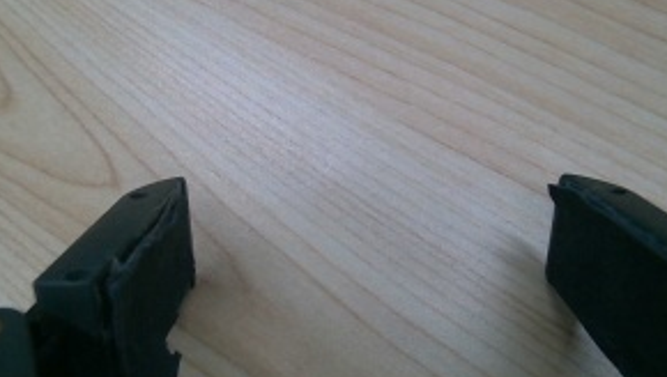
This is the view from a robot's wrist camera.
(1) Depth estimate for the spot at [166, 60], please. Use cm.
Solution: It's about 14.1 cm away.
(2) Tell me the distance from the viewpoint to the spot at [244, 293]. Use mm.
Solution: Roughly 117 mm.
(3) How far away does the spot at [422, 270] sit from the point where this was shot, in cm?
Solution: Roughly 11.9 cm.
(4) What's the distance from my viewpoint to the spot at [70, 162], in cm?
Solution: Close to 12.9 cm.
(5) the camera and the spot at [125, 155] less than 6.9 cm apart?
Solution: no
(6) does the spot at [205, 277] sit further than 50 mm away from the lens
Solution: yes
